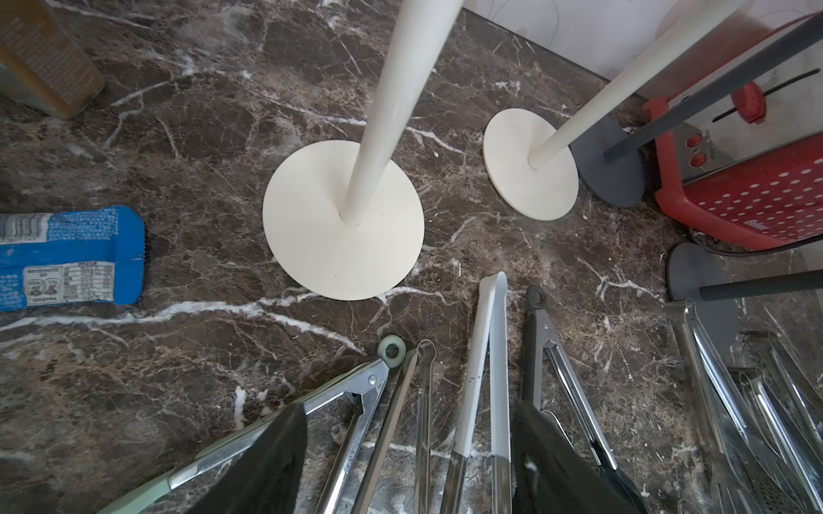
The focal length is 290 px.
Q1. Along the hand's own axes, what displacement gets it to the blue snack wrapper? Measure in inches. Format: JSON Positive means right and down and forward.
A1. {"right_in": -8.1, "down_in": -0.3, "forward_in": 3.7}

